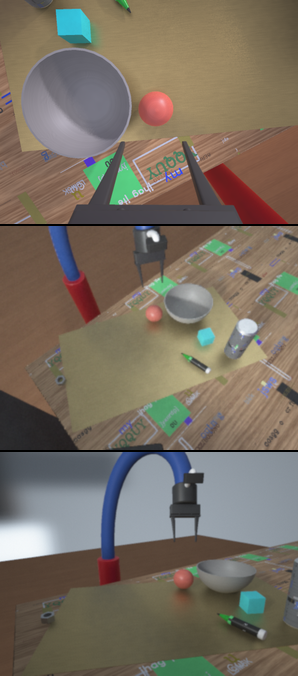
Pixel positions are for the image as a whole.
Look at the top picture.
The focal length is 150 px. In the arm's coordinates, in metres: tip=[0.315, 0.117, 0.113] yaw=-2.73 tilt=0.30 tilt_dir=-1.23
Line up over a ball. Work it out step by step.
Ball: pixel (155, 109)
Going straight down, the gripper lands at: (151, 125)
Gap right in the picture ~ 0.005 m
Gap up in the picture ~ 0.027 m
Picture right, in the arm's axes = (cos(yaw), sin(yaw)) = (cos(-2.73), sin(-2.73)) = (-0.916, -0.400)
Picture up, in the arm's axes = (-sin(yaw), cos(yaw)) = (0.400, -0.916)
Move = gap right * picture right + gap up * picture up = 0.005 * (-0.916, -0.400) + 0.027 * (0.400, -0.916) = (0.006, -0.027) m
Goal = tip + move = (0.315, 0.117) + (0.006, -0.027) = (0.321, 0.090) m
Distance to move = sqrt(0.006**2 + (-0.027)**2) = 0.028 m
Lined up before moving (within 0.02 m)? 0.028 >= 0.02, so no
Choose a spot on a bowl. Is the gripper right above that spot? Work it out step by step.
Bowl: pixel (76, 102)
Going straight down, the gripper lands at: (151, 125)
Gap right in the picture ~ -0.134 m
Gap up in the picture ~ 0.035 m
Picture right, in the arm's axes = (cos(yaw), sin(yaw)) = (cos(-2.73), sin(-2.73)) = (-0.916, -0.400)
Picture up, in the arm's axes = (-sin(yaw), cos(yaw)) = (0.400, -0.916)
Move = gap right * picture right + gap up * picture up = -0.134 * (-0.916, -0.400) + 0.035 * (0.400, -0.916) = (0.137, 0.022) m
Goal = tip + move = (0.315, 0.117) + (0.137, 0.022) = (0.452, 0.139) m
Distance to move = sqrt(0.137**2 + 0.022**2) = 0.139 m
Lined up (within 0.02 m)? 0.139 >= 0.02, so no
